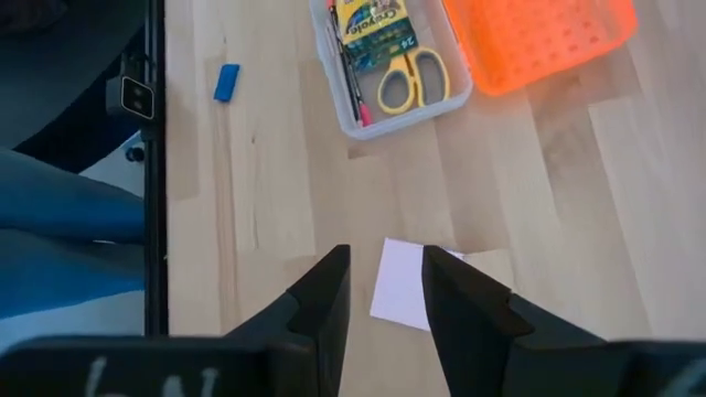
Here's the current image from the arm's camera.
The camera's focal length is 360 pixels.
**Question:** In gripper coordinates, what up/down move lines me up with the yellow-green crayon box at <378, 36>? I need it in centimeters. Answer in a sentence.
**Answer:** The up/down offset of the yellow-green crayon box at <378, 36> from the tool axis, in the gripper's own frame, is 8.2 cm up.

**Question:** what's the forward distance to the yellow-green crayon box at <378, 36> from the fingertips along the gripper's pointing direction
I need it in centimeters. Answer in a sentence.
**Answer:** Along the gripper's pointing direction, the yellow-green crayon box at <378, 36> lies ahead of the fingertips by 30.4 cm.

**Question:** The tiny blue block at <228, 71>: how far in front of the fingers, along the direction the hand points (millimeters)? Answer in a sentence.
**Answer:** The forward offset of the tiny blue block at <228, 71> from the gripper's fingertips along the gripper's pointing direction is 371 mm.

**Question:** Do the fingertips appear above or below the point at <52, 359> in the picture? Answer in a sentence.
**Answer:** In the picture, the fingertips are above the point at <52, 359>.

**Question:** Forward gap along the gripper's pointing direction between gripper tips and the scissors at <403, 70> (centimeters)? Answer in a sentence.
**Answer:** The approach depth from the fingertips to the scissors at <403, 70> is about 30.1 cm.

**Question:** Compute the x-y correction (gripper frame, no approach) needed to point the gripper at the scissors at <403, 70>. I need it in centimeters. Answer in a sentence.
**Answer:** The in-plane displacement from the gripper axis to the scissors at <403, 70> amounts to 4.3 cm right and 5.0 cm up.

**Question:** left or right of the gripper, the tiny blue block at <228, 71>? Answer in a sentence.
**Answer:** Relative to the end effector, the tiny blue block at <228, 71> falls on the left.

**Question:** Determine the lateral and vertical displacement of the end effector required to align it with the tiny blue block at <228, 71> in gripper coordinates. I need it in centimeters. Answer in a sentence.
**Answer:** Aligning the claw with the tiny blue block at <228, 71> in the end effector's frame takes 16.3 cm left and 4.8 cm up.

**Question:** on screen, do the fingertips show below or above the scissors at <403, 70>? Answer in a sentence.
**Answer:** The fingertips appear below the scissors at <403, 70> in the image.

